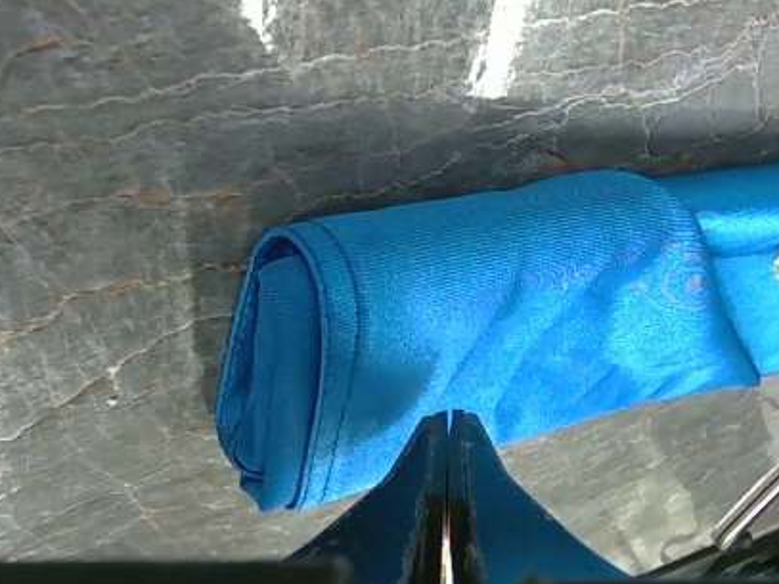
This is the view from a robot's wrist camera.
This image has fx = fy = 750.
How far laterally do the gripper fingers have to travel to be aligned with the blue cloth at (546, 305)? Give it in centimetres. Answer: Something like 1.9 cm to the right.
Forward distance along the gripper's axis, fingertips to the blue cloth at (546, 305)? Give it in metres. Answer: Around 0.019 m to go.
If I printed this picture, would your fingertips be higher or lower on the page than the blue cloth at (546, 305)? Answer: In the picture, the fingertips appear lower than the blue cloth at (546, 305).
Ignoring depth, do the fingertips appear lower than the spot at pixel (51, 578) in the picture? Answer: No.
